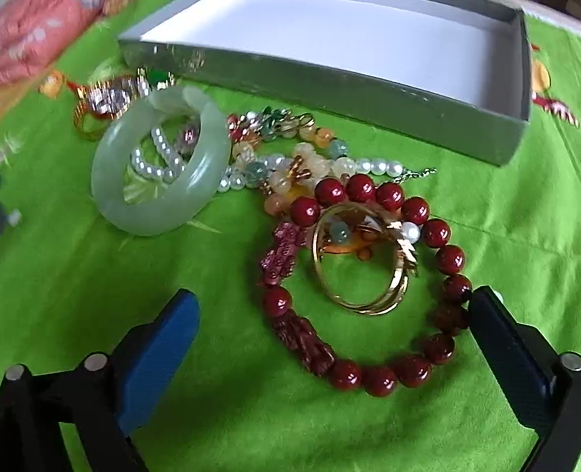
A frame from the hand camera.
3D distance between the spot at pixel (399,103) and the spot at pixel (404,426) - 6 in
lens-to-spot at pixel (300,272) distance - 5 in
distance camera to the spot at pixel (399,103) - 6 in
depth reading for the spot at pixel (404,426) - 4 in
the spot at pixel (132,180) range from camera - 7 in
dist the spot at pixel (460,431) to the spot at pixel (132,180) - 8 in
